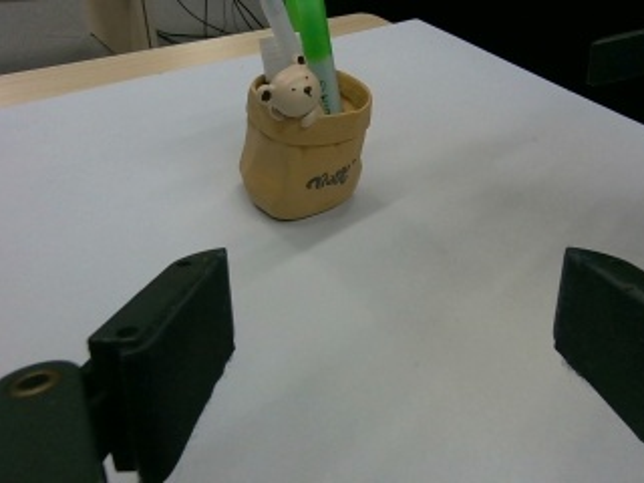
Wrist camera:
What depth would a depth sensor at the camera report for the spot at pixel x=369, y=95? Roughly 27.4 centimetres
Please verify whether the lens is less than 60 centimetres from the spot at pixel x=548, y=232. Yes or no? Yes
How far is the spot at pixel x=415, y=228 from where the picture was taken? Roughly 30.8 centimetres
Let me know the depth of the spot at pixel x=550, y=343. Roughly 24.8 centimetres
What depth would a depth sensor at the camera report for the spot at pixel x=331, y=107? Roughly 28.6 centimetres
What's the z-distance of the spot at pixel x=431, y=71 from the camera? Roughly 51.5 centimetres
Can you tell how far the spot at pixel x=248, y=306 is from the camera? Roughly 24.5 centimetres
